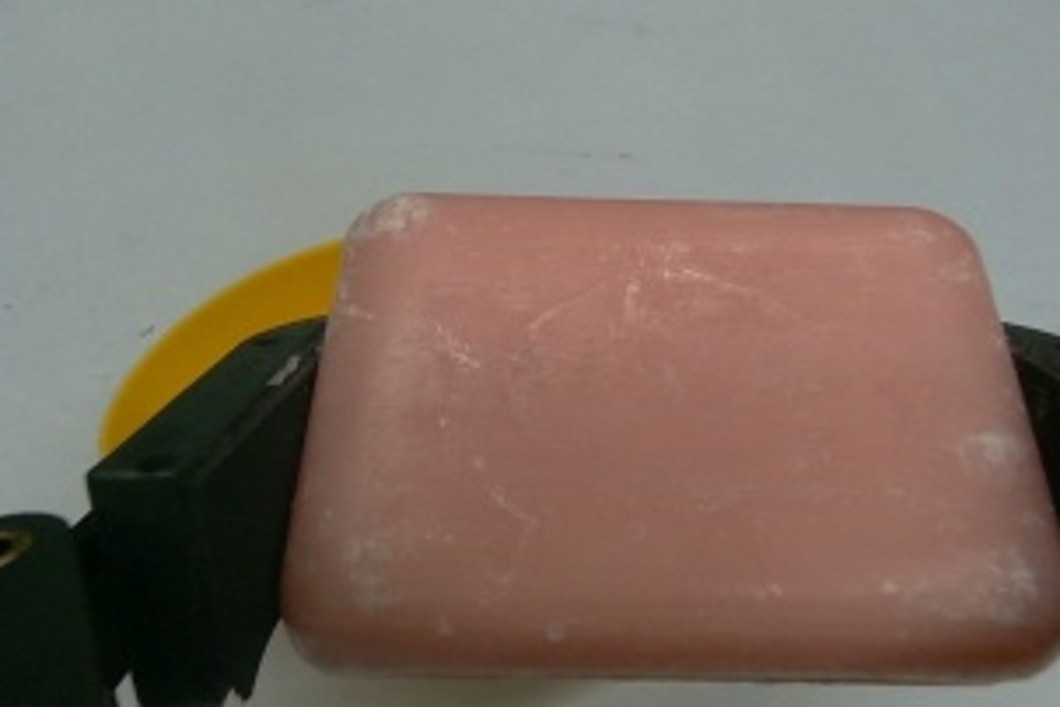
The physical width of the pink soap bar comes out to 4.9 cm.
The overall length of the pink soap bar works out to 7.3 cm.
